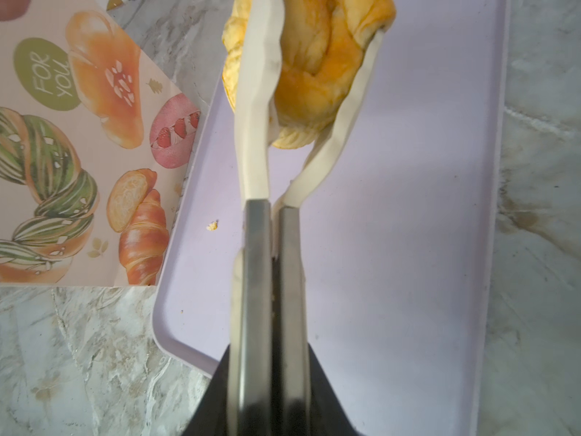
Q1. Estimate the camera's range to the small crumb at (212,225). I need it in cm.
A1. Looks like 25.4 cm.

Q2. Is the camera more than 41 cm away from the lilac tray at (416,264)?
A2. no

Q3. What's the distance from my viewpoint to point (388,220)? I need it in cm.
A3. Depth: 20.5 cm.

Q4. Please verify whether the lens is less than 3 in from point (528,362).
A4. no

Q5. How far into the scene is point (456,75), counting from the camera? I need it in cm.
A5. Estimated at 21.5 cm.

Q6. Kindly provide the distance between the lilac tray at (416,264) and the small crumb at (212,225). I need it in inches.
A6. It comes to 7.4 in.

